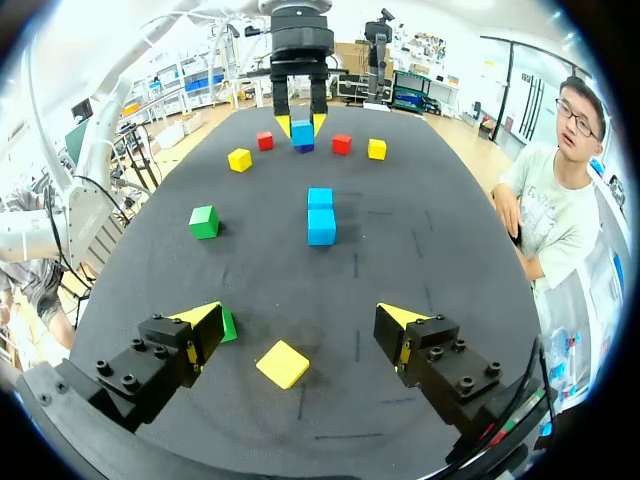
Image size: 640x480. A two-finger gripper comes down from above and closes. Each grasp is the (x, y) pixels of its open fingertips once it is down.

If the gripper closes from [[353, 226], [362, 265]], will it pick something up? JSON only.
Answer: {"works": false, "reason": "misses"}

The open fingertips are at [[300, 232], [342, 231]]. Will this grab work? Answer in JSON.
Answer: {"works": true}

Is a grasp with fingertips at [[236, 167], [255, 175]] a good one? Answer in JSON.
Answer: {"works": false, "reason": "finger_hits_object"}

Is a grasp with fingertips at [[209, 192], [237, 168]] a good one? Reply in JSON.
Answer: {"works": false, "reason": "finger_hits_object"}

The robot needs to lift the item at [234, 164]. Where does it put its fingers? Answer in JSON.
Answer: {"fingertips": [[228, 173], [251, 155]]}

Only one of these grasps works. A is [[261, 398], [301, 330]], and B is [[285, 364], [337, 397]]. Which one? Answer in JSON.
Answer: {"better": "A", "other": "finger_hits_object"}

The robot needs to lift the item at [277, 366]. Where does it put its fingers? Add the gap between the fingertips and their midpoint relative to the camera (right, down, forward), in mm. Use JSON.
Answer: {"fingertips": [[263, 348], [311, 385]], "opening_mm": 53, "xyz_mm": [-17, 114, 153]}

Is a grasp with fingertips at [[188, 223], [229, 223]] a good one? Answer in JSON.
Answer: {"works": true}

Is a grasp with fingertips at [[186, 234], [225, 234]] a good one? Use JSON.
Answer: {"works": true}

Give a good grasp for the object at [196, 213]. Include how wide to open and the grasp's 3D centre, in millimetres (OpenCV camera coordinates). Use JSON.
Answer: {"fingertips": [[190, 234], [223, 227]], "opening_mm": 50, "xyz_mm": [-132, -3, 258]}

